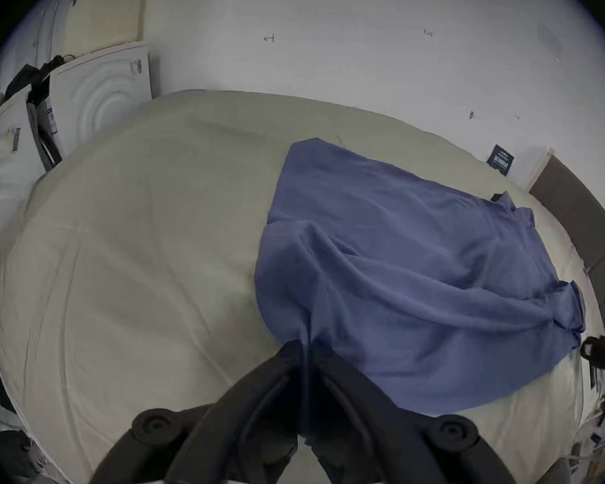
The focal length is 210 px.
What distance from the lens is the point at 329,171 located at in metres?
0.27

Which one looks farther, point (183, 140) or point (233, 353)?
point (183, 140)

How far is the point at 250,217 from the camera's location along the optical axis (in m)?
0.20

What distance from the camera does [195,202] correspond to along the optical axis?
0.21 meters

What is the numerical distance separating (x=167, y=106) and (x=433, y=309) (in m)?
0.89

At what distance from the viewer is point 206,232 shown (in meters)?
0.19

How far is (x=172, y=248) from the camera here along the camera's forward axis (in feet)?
0.56

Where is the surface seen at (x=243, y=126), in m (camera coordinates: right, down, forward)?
(-0.124, -0.243, 0.383)

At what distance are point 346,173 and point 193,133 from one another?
0.31 m

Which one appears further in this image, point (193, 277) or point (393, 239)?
point (393, 239)

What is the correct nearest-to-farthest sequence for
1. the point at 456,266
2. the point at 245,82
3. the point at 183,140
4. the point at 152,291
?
the point at 152,291, the point at 456,266, the point at 183,140, the point at 245,82

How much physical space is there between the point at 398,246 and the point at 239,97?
2.605ft

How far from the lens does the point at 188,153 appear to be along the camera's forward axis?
0.29 meters

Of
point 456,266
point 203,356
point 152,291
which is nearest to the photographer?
point 203,356

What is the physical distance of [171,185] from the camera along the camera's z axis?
23.0 centimetres

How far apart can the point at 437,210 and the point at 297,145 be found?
0.749 feet

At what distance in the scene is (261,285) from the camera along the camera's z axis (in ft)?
0.52

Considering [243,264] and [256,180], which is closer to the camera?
[243,264]

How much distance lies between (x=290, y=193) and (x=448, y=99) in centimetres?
99.6

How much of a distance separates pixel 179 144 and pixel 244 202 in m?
0.23

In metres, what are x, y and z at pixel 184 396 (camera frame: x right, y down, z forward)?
(-0.081, 0.102, 0.099)

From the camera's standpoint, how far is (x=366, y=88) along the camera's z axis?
2.379 ft

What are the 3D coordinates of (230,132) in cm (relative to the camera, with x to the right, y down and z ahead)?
(-13.8, -21.0, 35.0)
